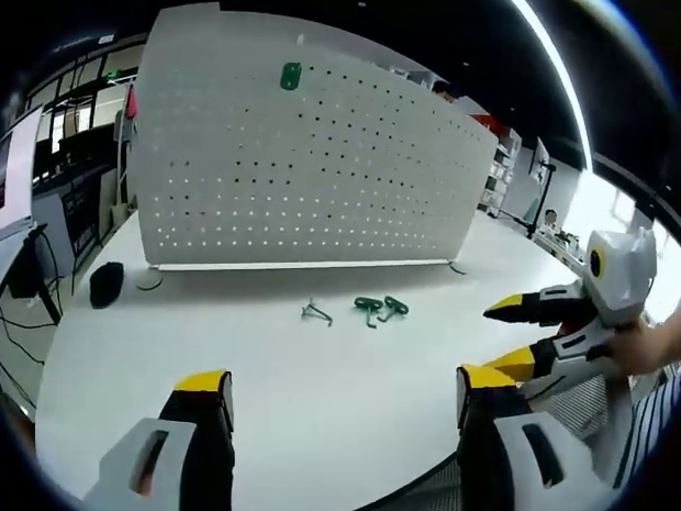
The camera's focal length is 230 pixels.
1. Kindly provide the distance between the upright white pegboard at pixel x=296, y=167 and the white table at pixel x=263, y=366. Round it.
Measured point to point, the upright white pegboard at pixel x=296, y=167 and the white table at pixel x=263, y=366 are 11 inches apart.
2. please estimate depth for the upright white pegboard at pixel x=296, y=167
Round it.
The distance from the camera to the upright white pegboard at pixel x=296, y=167 is 13 inches.
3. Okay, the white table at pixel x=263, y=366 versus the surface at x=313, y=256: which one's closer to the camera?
Out of the white table at pixel x=263, y=366 and the surface at x=313, y=256, closest to the camera is the white table at pixel x=263, y=366.
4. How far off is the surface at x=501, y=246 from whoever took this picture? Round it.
In this image, the depth of the surface at x=501, y=246 is roughly 37 inches.
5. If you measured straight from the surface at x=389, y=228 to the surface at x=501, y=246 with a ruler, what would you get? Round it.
The surface at x=389, y=228 and the surface at x=501, y=246 sit about 33 inches from each other.
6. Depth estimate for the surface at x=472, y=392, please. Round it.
In camera coordinates, the surface at x=472, y=392 has a depth of 3 inches.
